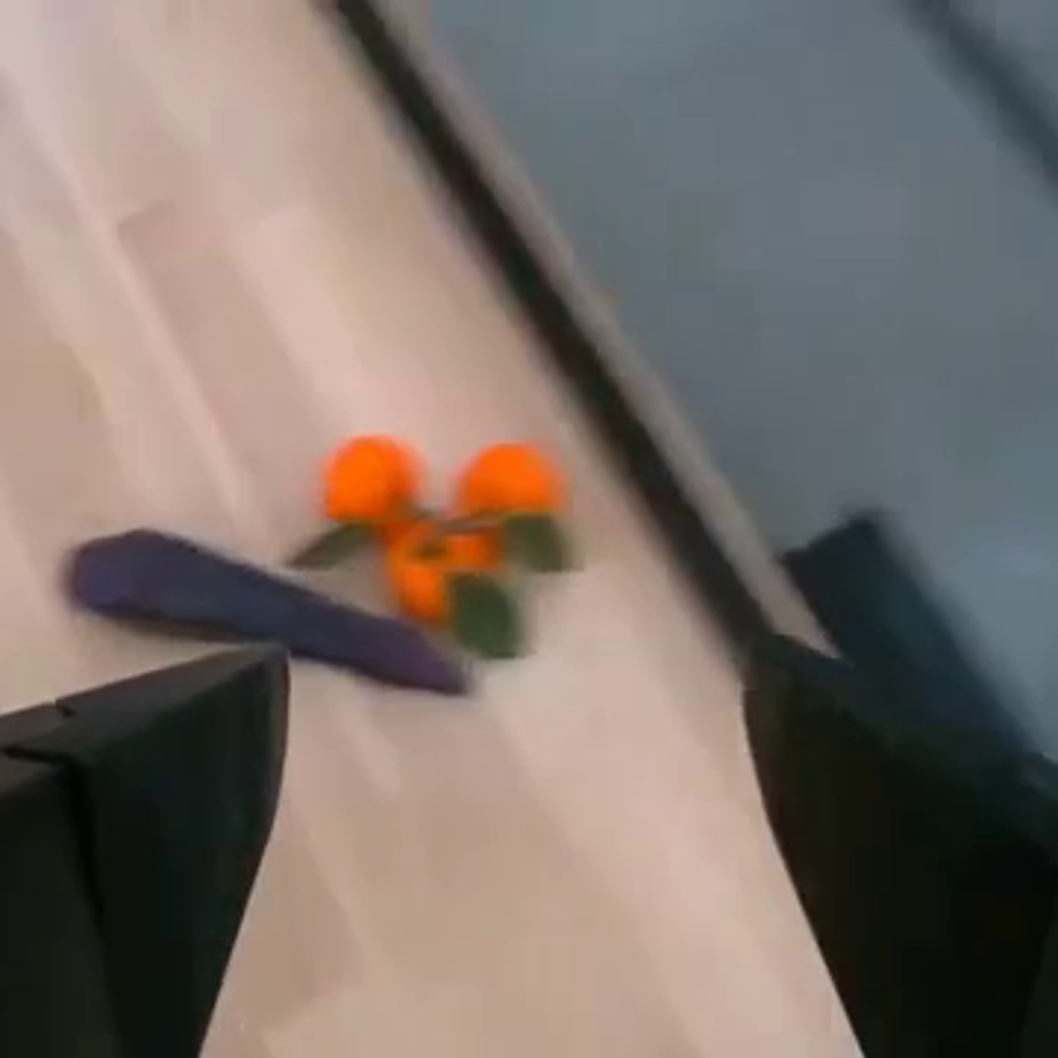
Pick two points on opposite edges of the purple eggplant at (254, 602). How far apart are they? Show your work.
Actual size: about 14.7 cm
Edge pixels: (72, 559), (438, 646)
Size in pixels = sqrt((438 - 72)^2 + (646 - 559)^2) = 376 px
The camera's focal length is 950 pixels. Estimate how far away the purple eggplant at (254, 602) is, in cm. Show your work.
Depth = focal length * actual size / size in pixels = 950 * 14.7 / 376 = 37.1 cm
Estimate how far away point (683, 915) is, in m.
0.376
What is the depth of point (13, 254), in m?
0.437
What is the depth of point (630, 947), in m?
0.372
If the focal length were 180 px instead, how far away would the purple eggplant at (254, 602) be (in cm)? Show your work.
Depth = focal length * actual size / size in pixels = 180 * 14.7 / 376 = 7.0 cm
